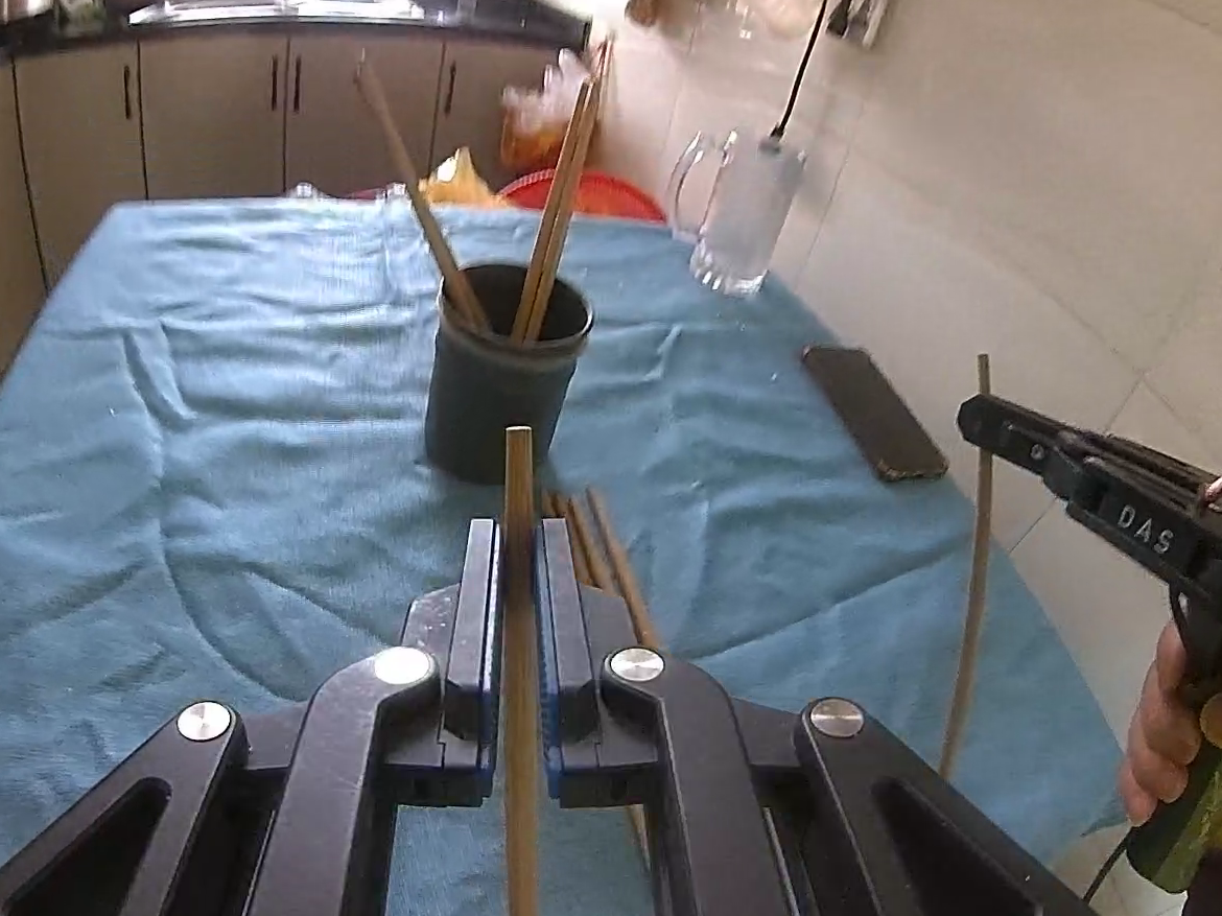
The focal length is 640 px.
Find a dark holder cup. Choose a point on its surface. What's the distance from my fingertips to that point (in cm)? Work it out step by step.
Where the fingertips would meet: pixel (519, 539), depth: about 13.1 cm
Dark holder cup: pixel (492, 385), depth: about 31.9 cm
Ahead = object depth - fingertip depth = 31.9 - 13.1 = 18.8 cm
Right of the fingertips: about -1.4 cm
Down from the fingertips: about -2.8 cm
Distance = sqrt(ahead^2 + right^2 + down^2) = sqrt(18.8^2 + (-1.4)^2 + (-2.8)^2) = 19.1 cm
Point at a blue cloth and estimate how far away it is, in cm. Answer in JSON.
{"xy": [196, 498], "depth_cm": 30.9}
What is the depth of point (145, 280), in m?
0.456
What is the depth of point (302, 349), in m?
0.426
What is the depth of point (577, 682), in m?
0.076
